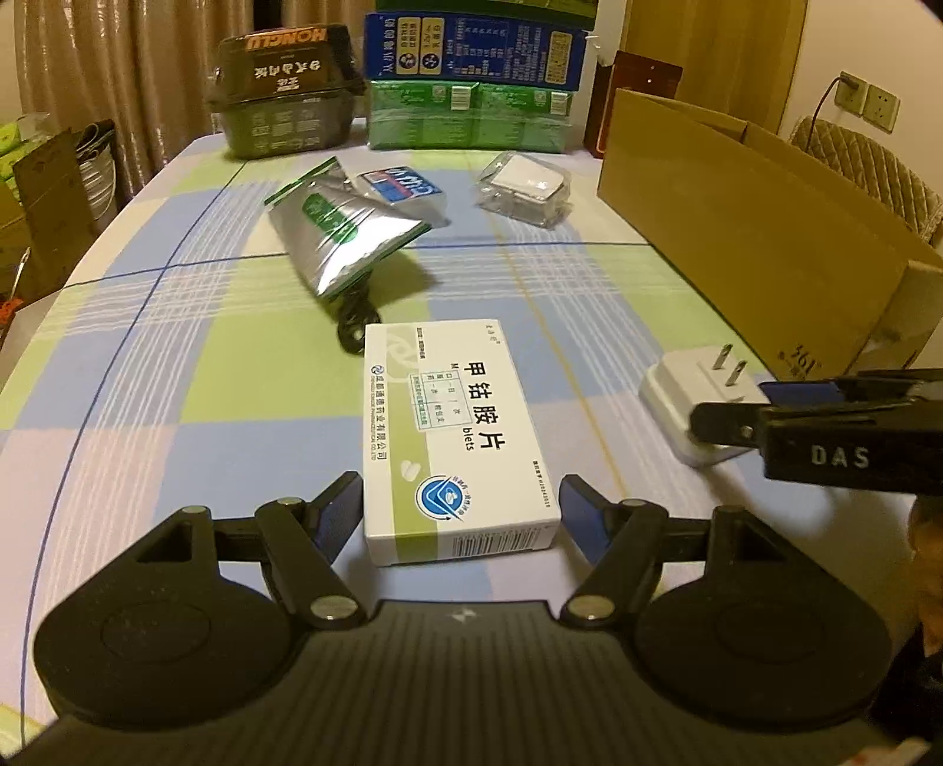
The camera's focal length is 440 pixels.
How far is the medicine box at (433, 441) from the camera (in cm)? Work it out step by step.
Actual size ≈ 6.8 cm
Edges: (361, 447), (536, 433)
Apparent size = √((536 - 361)² + (447 - 433)²) = 176 px
Distance from the camera = focal length · actual size / apparent size = 440 · 6.8 / 176 = 17.0 cm
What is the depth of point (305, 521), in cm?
10.1
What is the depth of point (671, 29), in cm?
56.4
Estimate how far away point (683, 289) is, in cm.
32.9
